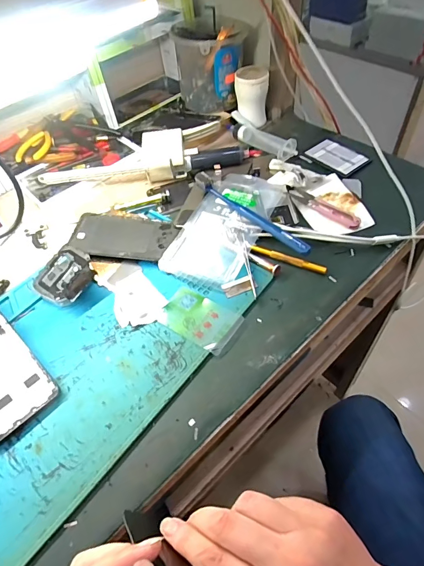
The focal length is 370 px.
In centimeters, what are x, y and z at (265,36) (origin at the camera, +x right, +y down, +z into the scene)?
(8.7, -40.4, 60.4)

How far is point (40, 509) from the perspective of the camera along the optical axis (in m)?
0.301

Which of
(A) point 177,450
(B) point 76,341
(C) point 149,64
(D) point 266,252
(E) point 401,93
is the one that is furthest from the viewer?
(E) point 401,93

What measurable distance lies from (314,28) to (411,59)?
336mm

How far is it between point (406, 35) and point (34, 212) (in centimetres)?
106.9

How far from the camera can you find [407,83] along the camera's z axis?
105.4 cm

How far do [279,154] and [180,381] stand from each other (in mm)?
374

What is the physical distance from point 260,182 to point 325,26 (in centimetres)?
95.3

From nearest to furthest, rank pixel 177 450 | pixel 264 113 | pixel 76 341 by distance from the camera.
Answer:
pixel 177 450 → pixel 76 341 → pixel 264 113

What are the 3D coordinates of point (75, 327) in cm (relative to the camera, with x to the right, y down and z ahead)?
(-15.3, 5.0, 41.1)

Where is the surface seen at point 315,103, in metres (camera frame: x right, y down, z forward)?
(0.161, -0.281, 0.575)

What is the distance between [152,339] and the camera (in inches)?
15.51

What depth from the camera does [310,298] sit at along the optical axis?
41.2 centimetres

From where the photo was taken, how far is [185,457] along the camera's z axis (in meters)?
0.323

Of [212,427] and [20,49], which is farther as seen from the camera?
[20,49]

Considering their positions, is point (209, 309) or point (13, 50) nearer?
point (209, 309)

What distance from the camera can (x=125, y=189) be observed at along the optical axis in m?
0.564

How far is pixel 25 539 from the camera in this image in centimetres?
28.9

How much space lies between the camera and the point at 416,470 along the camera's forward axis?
1.760 ft

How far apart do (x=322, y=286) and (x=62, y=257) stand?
31.2cm

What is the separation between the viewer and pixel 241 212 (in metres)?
0.476

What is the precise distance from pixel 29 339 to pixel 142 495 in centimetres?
21.2

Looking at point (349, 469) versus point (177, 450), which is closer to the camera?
point (177, 450)
